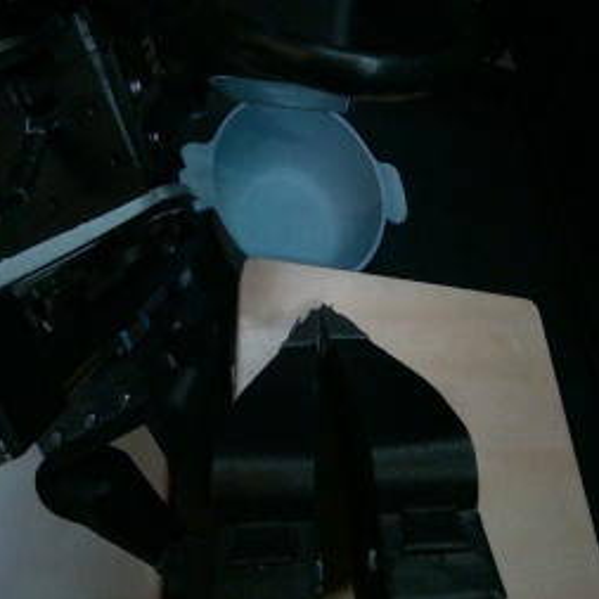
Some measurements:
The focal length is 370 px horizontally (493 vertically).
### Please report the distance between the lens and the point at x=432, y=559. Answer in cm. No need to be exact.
It's about 7 cm away.

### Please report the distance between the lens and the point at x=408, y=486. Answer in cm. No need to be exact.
It's about 7 cm away.

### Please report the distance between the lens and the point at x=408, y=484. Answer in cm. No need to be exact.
It's about 7 cm away.

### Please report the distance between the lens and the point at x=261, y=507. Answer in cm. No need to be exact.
It's about 7 cm away.

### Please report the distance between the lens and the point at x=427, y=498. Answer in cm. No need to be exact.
It's about 7 cm away.

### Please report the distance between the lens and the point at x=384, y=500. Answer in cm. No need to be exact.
It's about 7 cm away.

